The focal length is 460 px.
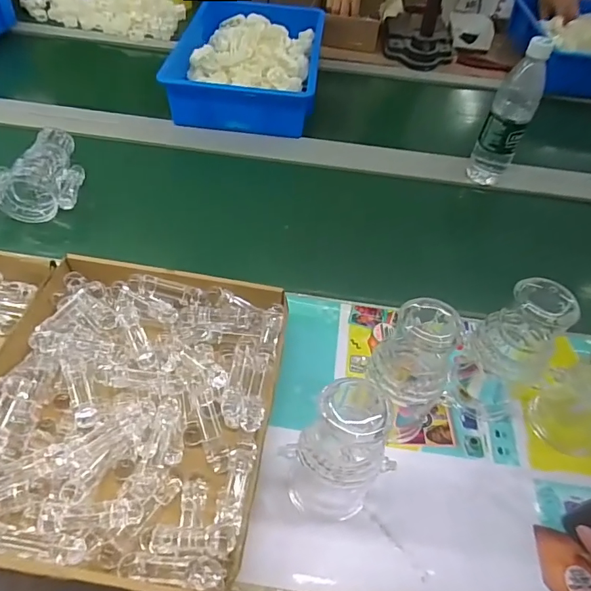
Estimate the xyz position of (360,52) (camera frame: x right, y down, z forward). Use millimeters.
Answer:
(162, -609, 1147)

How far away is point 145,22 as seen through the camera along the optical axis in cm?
110.7

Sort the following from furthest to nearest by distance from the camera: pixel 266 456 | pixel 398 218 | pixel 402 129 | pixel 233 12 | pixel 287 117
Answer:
pixel 402 129
pixel 233 12
pixel 398 218
pixel 287 117
pixel 266 456

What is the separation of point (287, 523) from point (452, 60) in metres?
1.095

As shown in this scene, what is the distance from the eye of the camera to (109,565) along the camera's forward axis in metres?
0.395

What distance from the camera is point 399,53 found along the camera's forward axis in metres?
1.092

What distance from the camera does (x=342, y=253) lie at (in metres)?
1.029

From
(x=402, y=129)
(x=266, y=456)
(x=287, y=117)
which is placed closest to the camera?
(x=266, y=456)

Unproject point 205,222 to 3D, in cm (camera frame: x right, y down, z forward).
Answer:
(-21.4, -17.3, 109.6)

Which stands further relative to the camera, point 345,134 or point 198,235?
point 345,134

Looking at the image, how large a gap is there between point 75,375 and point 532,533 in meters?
0.484

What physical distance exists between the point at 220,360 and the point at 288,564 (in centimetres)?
21.3

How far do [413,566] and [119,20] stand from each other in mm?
1262

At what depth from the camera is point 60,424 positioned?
1.536 feet

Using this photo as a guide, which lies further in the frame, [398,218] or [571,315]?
[398,218]

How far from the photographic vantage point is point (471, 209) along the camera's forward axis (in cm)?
81.3

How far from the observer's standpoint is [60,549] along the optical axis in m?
0.368

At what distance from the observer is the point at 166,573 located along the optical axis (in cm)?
38.9

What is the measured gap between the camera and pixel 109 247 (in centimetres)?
107.4

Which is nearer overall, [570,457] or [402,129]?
[570,457]

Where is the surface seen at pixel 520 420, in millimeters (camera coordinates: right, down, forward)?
(252, 140, 514)

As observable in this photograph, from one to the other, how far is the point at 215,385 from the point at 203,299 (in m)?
0.107

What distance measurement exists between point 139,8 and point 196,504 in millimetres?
1179
